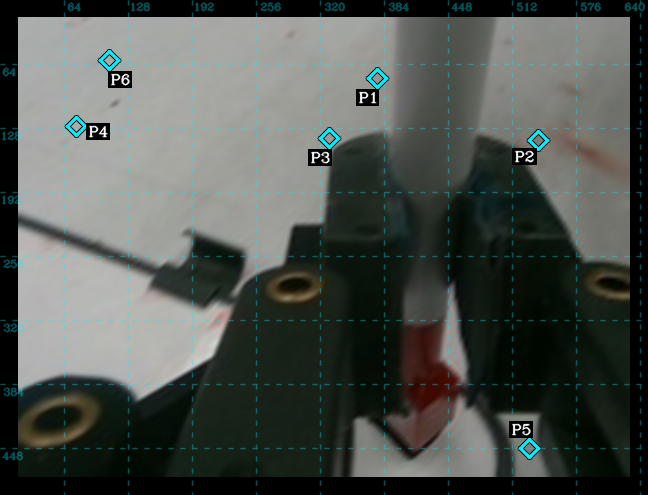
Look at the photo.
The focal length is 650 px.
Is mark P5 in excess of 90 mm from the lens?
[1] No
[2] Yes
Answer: [2]
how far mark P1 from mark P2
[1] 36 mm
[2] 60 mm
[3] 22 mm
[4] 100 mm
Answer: [2]
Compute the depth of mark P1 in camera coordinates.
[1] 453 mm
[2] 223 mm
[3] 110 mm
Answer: [2]
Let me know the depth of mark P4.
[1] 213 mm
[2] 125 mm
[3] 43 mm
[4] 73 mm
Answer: [1]
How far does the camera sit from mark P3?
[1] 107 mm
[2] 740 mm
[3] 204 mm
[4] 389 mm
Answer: [3]
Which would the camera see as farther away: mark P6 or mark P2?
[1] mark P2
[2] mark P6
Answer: [2]
